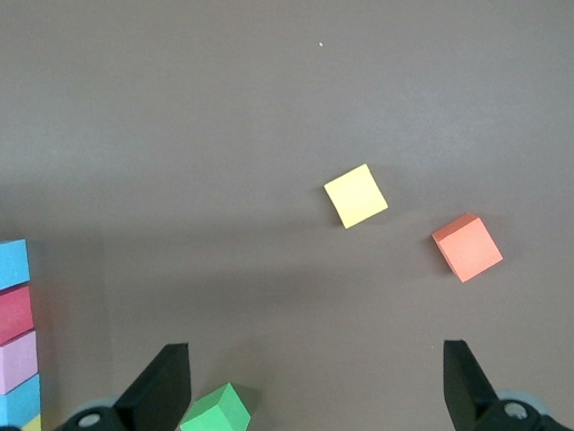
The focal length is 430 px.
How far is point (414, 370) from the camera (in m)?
0.61
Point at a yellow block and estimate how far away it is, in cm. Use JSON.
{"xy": [356, 196], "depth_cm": 54.2}
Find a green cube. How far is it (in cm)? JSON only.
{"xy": [215, 423], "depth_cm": 56.0}
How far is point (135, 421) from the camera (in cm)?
11.2
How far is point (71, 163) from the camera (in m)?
0.61
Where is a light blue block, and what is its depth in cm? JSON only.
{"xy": [7, 260], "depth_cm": 57.7}
